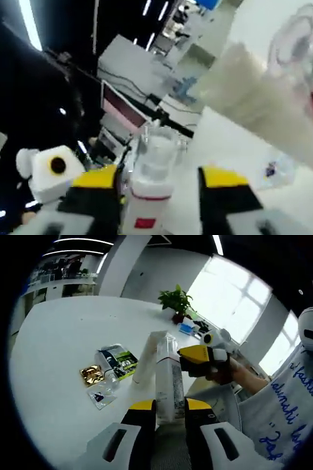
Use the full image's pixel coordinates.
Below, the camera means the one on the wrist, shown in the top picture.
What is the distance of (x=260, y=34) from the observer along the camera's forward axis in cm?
51.3

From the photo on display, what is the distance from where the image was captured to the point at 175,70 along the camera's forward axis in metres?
3.76

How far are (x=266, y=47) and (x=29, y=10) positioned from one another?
216.5 centimetres

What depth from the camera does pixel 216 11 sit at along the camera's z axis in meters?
2.30

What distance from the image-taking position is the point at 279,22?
1.325ft

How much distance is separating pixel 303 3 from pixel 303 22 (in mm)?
420

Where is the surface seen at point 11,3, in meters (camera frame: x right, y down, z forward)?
(-1.663, -1.177, 1.487)

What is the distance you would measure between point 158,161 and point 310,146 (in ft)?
0.34

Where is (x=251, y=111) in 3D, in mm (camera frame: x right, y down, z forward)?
(56, -2, 108)

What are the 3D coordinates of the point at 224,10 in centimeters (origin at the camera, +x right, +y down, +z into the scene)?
(94.6, -145.0, 230.4)

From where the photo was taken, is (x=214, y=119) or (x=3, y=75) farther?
(x=3, y=75)

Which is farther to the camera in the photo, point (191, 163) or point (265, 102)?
point (191, 163)

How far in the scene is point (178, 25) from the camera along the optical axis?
5282mm

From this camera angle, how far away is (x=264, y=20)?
1.673 feet

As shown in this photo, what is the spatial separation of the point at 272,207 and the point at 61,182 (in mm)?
268

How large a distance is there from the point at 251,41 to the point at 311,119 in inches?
22.62

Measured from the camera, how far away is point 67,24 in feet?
9.66

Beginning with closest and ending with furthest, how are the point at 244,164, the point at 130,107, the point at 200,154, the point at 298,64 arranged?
the point at 298,64 → the point at 244,164 → the point at 200,154 → the point at 130,107

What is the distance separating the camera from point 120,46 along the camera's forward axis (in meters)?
4.87

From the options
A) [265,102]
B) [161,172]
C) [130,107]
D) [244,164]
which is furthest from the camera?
[130,107]

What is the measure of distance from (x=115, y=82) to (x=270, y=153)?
4652 millimetres

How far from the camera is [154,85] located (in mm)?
4704

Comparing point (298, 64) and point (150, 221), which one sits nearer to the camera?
point (298, 64)
